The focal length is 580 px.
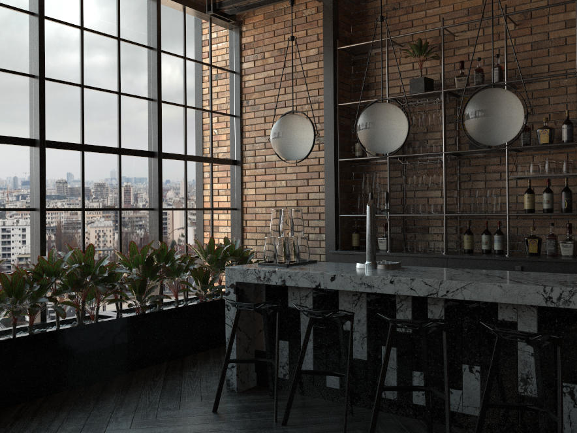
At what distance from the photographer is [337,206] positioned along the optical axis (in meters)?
5.96

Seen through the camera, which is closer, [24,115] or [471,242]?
[24,115]

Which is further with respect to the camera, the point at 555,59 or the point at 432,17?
the point at 432,17

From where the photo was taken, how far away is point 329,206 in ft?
19.5

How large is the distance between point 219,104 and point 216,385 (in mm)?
3297

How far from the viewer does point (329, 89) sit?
5.94 metres

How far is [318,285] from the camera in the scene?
374 cm

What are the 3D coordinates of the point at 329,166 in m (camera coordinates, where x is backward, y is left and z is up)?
(-5.95, -0.43, 0.52)

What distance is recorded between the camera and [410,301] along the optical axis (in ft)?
11.8

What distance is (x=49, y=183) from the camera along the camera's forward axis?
4812 mm

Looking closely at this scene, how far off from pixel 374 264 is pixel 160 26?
11.0 ft

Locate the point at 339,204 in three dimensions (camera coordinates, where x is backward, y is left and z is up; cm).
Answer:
(-594, -52, 12)

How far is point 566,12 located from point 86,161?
14.4 ft

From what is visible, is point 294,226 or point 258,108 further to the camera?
point 258,108

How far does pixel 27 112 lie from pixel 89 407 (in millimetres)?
2357

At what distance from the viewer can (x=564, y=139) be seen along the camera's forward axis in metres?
4.81

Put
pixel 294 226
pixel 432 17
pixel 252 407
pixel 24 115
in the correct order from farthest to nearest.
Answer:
pixel 432 17
pixel 24 115
pixel 294 226
pixel 252 407

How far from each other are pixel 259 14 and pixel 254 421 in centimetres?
457

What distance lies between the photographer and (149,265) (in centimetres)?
506

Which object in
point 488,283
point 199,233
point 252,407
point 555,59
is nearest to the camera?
point 488,283

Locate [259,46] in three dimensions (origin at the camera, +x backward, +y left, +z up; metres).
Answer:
(-6.50, 0.33, 1.92)

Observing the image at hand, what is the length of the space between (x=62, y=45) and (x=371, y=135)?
2.87 metres

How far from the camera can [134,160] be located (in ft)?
18.1
